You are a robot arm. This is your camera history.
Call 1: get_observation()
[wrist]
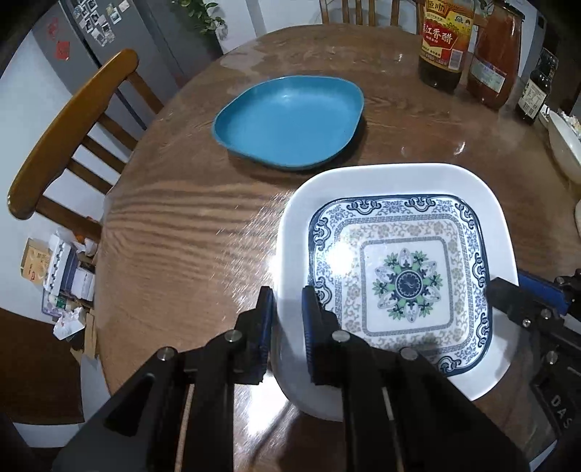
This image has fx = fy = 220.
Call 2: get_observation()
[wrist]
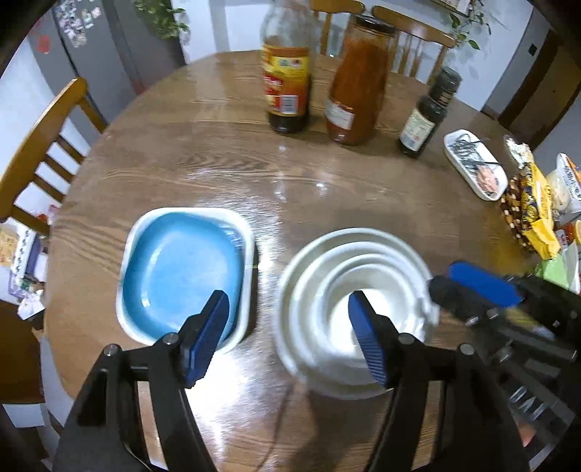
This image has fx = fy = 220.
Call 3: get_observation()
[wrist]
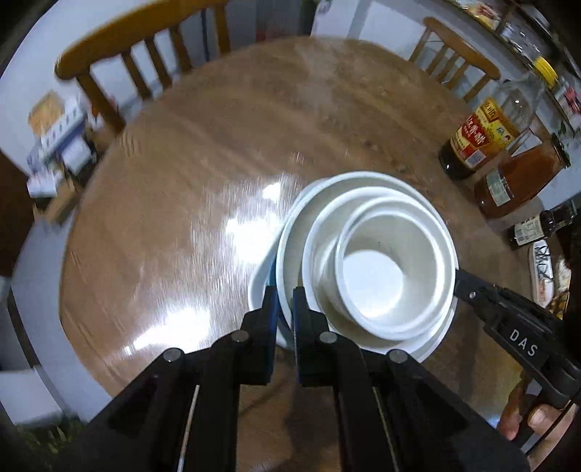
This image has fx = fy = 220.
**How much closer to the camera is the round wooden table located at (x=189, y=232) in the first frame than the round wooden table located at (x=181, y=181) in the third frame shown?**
3.6 cm

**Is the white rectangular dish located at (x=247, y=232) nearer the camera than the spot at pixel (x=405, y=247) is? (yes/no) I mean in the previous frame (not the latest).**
no

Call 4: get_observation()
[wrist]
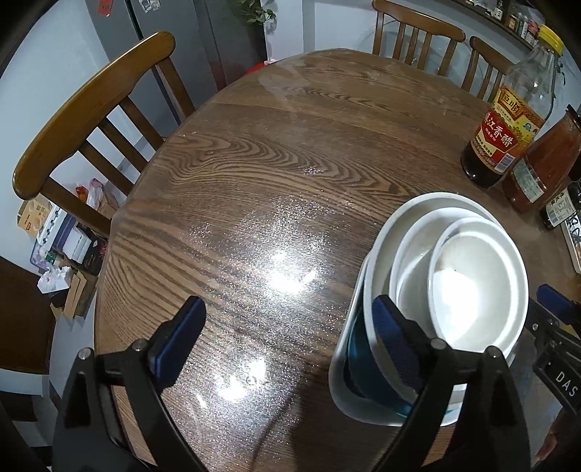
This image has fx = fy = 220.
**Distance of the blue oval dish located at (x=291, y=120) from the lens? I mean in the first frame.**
19.3 cm

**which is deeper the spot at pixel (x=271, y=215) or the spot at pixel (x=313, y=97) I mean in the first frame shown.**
the spot at pixel (x=313, y=97)

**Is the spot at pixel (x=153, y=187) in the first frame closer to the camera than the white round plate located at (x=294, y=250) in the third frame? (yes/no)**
no

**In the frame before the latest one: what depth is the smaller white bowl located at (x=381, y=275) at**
14.3 cm

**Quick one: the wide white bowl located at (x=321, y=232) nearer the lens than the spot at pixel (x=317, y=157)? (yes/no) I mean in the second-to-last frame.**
yes

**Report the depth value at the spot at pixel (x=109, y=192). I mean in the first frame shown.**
21.4 cm

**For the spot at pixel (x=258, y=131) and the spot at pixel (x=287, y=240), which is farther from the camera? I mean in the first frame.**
the spot at pixel (x=258, y=131)

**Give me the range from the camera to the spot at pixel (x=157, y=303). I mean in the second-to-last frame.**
16.5 cm

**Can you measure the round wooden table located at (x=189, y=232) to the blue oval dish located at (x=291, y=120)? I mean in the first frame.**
13.8 cm

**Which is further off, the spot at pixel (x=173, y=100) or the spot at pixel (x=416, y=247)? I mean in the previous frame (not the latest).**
the spot at pixel (x=173, y=100)

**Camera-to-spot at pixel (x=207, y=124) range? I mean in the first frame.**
22.1 cm

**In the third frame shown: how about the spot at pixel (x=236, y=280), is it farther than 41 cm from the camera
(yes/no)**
no

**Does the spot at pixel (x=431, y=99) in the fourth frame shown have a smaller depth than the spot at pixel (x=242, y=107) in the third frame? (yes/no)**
no

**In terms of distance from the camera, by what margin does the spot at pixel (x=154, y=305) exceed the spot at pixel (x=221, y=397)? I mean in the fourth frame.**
3.2 cm

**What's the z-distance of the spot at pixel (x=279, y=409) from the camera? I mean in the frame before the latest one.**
15.2 cm

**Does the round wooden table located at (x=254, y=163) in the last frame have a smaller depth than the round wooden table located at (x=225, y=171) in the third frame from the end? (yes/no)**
yes

